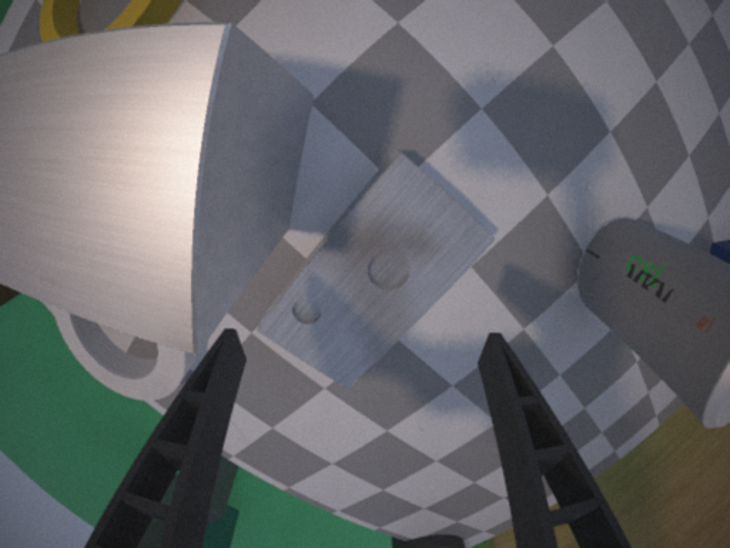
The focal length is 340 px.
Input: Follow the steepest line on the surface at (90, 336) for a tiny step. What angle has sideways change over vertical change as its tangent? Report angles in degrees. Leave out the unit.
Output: 0
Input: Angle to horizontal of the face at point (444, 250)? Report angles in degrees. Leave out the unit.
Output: 0
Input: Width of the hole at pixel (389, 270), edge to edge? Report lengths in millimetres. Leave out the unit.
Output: 20
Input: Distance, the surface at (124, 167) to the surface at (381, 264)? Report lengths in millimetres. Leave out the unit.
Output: 120
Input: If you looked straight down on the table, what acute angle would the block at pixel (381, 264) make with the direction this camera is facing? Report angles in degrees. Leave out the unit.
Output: 40
